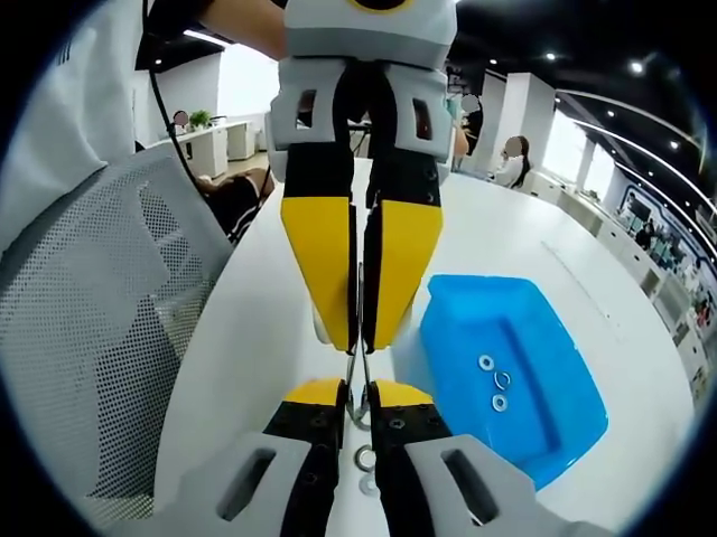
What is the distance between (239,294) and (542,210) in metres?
0.942

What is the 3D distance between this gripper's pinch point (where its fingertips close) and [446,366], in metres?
0.060

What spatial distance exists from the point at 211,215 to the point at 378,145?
23.8 centimetres

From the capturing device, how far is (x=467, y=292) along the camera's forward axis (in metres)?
0.187

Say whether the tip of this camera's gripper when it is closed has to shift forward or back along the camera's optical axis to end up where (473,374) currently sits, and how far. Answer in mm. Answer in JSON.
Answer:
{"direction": "forward", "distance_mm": 39}

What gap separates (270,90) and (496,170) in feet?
12.967

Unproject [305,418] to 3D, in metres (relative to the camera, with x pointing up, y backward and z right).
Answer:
(-0.050, -0.070, -0.019)

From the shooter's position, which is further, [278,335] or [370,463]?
[278,335]

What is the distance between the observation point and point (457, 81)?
130.6 cm

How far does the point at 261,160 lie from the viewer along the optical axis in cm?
334.0

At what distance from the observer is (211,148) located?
7.705 ft

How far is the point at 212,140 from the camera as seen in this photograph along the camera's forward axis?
2286 millimetres

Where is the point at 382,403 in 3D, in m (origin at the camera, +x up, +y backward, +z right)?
(-0.051, -0.084, 0.009)

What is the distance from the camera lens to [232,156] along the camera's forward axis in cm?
323.6

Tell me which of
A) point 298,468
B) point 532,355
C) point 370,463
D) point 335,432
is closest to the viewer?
point 298,468

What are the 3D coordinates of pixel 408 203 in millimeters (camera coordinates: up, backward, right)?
(22, -71, 15)

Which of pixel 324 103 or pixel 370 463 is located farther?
pixel 370 463

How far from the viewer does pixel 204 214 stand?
221 mm

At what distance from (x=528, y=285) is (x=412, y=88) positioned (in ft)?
0.660

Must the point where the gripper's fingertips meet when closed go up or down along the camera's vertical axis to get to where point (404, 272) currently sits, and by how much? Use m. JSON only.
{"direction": "up", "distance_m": 0.062}

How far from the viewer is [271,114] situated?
0.072 meters

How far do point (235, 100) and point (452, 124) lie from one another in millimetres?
4986

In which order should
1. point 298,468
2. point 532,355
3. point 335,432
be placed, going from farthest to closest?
1. point 532,355
2. point 335,432
3. point 298,468

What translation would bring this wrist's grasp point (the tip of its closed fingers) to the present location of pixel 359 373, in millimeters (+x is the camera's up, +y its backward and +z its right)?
(-11, -38, -5)

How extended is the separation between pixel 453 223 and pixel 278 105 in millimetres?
376

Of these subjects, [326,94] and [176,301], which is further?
[176,301]

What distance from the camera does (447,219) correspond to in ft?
1.308
